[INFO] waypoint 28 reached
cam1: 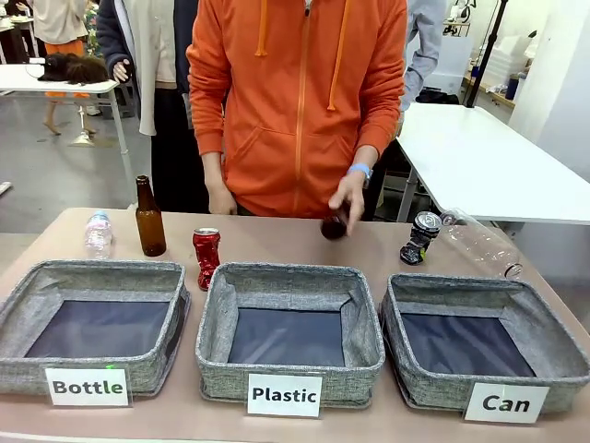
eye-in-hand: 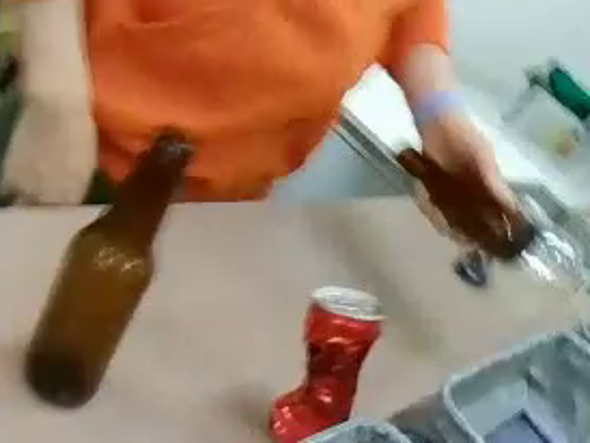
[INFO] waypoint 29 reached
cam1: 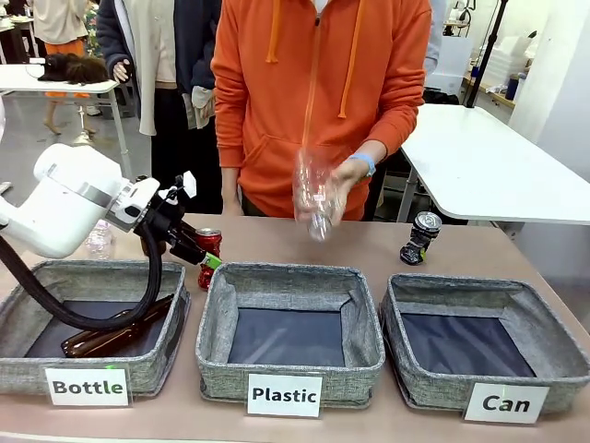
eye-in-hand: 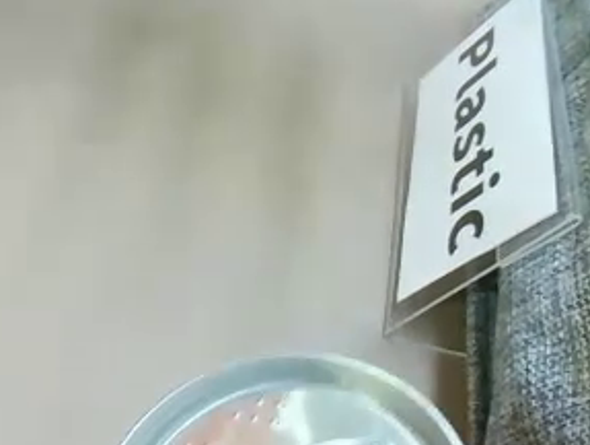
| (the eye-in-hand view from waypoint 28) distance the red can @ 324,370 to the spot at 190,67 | 36 cm |
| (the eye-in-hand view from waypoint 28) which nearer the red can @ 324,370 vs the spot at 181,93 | the red can @ 324,370 |
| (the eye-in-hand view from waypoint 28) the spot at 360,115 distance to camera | 133 cm |
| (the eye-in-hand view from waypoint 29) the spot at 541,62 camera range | 23 cm |
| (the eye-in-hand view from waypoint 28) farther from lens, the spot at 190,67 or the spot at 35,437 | the spot at 190,67 |
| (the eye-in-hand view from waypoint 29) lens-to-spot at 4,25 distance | 31 cm |
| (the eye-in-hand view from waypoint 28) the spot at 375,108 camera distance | 140 cm |
